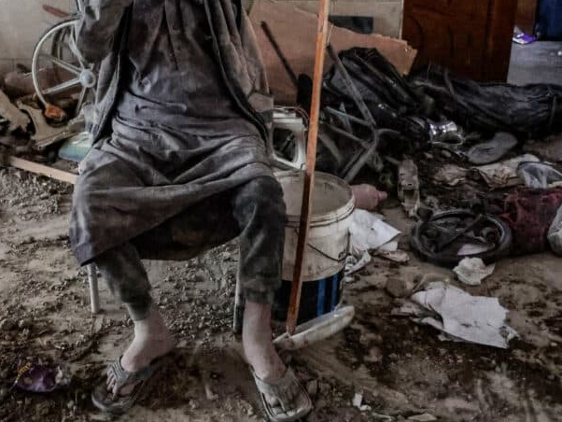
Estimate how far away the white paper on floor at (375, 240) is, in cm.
336.1
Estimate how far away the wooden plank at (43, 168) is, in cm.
417.2
